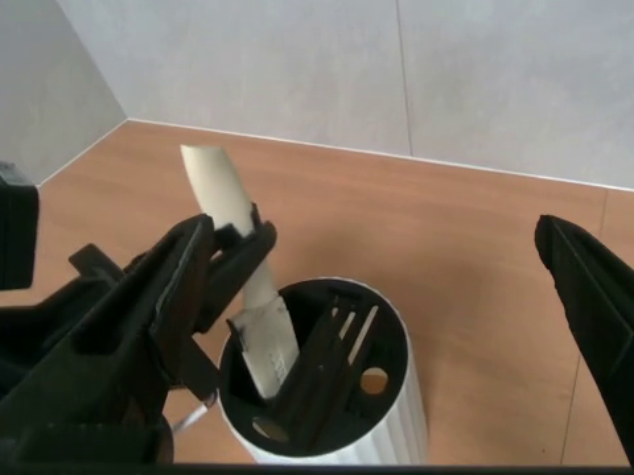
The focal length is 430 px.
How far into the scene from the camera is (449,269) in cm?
60.8

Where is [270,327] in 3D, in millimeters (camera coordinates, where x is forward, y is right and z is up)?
(311, -33, -65)

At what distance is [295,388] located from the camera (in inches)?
12.22

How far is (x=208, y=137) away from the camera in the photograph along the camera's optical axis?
1.000 meters

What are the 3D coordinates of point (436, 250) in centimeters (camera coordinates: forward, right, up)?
(63.9, 18.0, -1.9)

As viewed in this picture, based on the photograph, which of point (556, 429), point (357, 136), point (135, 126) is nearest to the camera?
point (556, 429)

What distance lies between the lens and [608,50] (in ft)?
1.700

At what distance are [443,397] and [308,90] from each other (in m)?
0.582

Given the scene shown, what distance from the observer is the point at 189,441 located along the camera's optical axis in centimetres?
51.7

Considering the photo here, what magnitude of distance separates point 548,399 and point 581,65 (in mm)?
427

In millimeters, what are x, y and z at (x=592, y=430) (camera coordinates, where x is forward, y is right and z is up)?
(422, 283, -199)

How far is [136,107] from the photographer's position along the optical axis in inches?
44.32

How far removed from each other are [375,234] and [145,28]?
64.7 cm

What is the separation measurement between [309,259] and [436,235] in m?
0.202

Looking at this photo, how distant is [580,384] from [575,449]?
0.072 metres

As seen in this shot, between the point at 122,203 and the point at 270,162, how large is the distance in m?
0.328

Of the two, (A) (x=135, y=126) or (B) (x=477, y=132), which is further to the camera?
(A) (x=135, y=126)

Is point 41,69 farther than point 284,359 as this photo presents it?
Yes

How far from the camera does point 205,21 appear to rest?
0.810 m

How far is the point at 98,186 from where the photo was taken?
102.0cm

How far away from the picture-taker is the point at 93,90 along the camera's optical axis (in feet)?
3.537

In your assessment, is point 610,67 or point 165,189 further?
point 165,189

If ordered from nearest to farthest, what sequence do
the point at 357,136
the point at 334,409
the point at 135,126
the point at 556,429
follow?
the point at 334,409 < the point at 556,429 < the point at 357,136 < the point at 135,126
